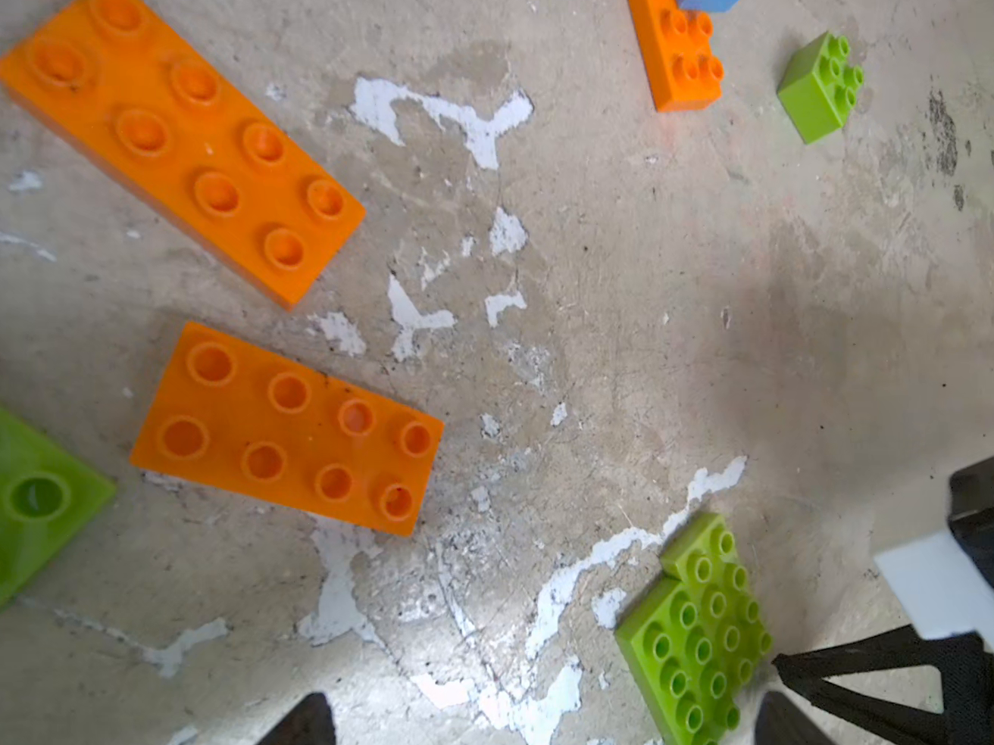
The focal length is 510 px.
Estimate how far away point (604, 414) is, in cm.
18.9
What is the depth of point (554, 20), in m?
0.182
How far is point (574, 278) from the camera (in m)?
0.183
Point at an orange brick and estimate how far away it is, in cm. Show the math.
Position in the image: (104, 72)
Edge pixels: (137, 194), (229, 84)
Apparent span = √((229 - 137)² + (194 - 84)²) = 143 px
True span ≈ 3.2 cm
Distance from the camera = focal length × true span / apparent span = 510 × 3.2 / 143 = 11.4 cm
